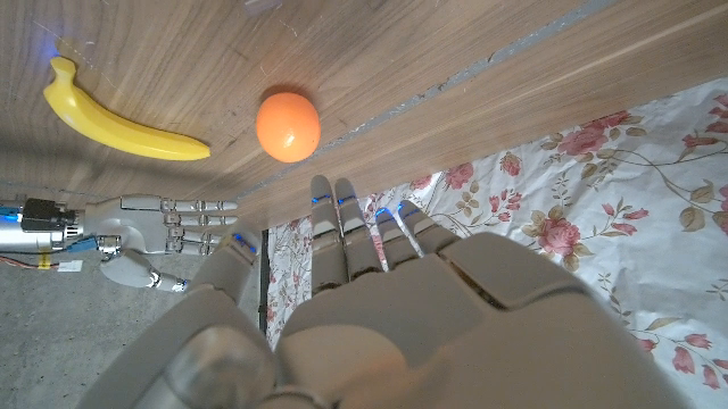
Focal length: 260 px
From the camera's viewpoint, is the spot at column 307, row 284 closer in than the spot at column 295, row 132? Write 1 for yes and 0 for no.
0

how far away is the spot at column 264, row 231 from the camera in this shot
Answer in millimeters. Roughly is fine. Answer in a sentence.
The spot at column 264, row 231 sits 1018 mm from the camera.

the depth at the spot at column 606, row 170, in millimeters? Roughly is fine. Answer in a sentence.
The distance between the lens and the spot at column 606, row 170 is 398 mm.

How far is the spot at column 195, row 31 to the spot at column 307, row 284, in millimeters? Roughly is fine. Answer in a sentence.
The spot at column 195, row 31 and the spot at column 307, row 284 are 686 mm apart.

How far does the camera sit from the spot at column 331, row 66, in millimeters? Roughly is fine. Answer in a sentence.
The range from the camera to the spot at column 331, row 66 is 277 mm.

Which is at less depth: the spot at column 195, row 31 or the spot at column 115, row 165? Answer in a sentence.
Of the spot at column 195, row 31 and the spot at column 115, row 165, the one in front from the camera's view is the spot at column 195, row 31.

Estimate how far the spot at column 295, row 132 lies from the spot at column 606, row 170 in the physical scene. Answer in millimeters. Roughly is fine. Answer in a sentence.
The spot at column 606, row 170 and the spot at column 295, row 132 sit about 473 mm from each other.

